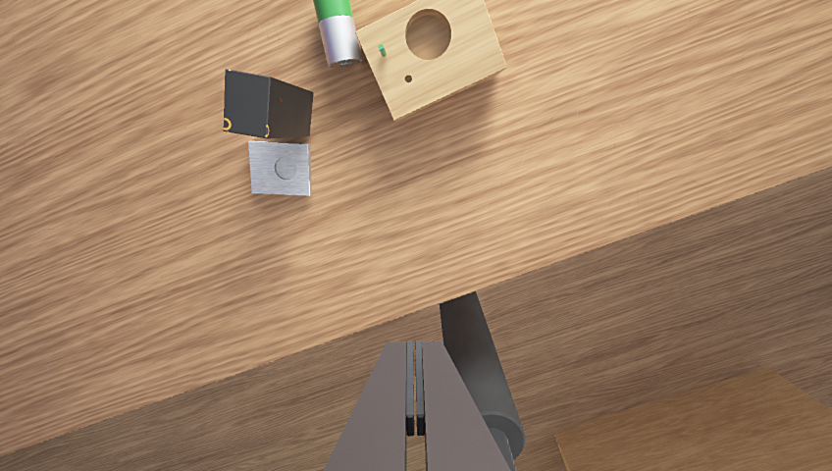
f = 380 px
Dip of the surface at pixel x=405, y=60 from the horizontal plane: 0 deg
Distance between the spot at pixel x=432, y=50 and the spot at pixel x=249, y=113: 17.7 centimetres
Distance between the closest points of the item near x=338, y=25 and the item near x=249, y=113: 3.0 centimetres
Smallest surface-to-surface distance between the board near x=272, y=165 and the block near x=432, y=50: 9.3 centimetres
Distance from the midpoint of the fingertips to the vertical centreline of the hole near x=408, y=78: 10.9 centimetres
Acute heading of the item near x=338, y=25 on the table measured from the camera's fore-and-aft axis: 13 deg
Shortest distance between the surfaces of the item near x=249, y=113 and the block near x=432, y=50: 6.5 centimetres
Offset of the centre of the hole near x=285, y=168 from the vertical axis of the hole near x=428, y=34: 19.1 centimetres
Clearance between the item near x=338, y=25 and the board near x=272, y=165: 7.8 centimetres
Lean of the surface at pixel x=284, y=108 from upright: 0 deg
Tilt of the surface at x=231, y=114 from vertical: 90 deg
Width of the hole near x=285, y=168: 2.3 centimetres
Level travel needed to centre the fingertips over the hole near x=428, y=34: 14.5 centimetres
